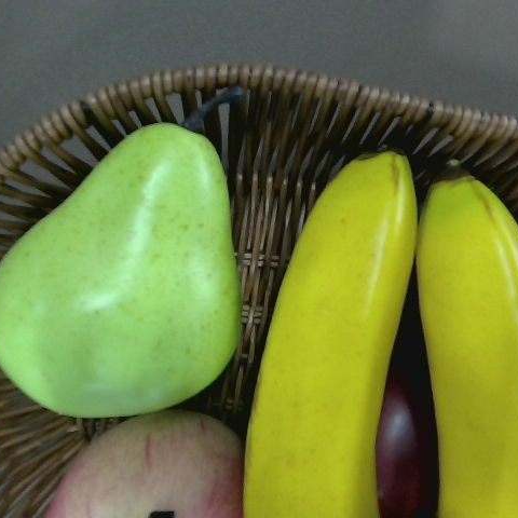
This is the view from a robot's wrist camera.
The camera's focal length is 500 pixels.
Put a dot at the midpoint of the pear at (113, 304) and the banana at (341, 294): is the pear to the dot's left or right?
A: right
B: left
B
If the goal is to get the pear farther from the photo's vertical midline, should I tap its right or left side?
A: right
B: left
A
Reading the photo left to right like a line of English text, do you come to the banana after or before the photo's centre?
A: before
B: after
B
